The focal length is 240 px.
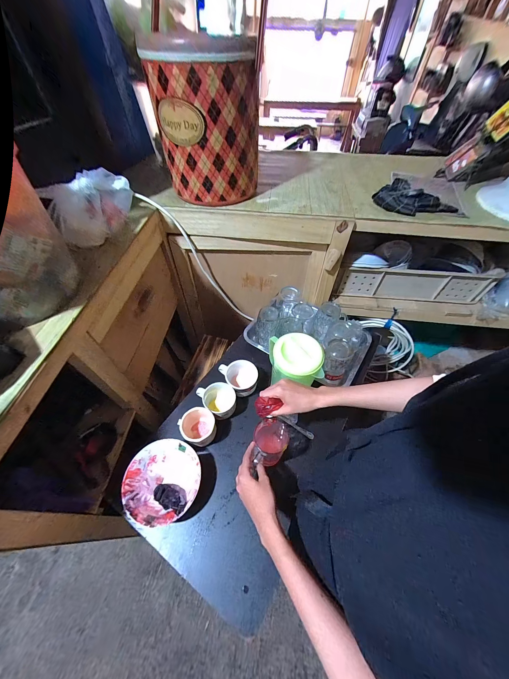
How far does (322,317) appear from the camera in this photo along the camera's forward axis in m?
0.727

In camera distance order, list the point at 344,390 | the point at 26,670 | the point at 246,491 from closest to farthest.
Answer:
the point at 246,491 → the point at 344,390 → the point at 26,670

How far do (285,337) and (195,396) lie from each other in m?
0.301

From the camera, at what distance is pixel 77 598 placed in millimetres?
944

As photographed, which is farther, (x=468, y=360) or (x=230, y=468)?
(x=468, y=360)

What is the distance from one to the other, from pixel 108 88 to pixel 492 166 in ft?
4.677

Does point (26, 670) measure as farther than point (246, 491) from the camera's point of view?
Yes

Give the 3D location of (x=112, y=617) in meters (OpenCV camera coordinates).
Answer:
(-0.539, 1.059, 0.913)

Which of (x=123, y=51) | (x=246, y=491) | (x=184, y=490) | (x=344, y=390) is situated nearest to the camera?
(x=246, y=491)

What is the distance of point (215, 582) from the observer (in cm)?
44.6

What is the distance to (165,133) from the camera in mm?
646

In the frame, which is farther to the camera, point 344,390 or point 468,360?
point 468,360

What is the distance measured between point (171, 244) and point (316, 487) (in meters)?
0.830

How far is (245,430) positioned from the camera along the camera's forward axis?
61.6 cm

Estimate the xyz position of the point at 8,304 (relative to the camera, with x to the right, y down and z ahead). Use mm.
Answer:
(-414, -59, 403)

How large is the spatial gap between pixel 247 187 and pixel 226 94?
0.207 metres

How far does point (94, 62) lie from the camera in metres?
0.800

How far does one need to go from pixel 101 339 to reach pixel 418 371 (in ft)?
4.981

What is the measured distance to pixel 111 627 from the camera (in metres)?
0.900

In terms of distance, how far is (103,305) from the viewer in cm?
52.6

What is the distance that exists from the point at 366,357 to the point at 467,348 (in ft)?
3.907

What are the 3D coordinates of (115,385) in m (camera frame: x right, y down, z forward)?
(-0.343, 0.113, 0.592)

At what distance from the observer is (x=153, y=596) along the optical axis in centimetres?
94.3
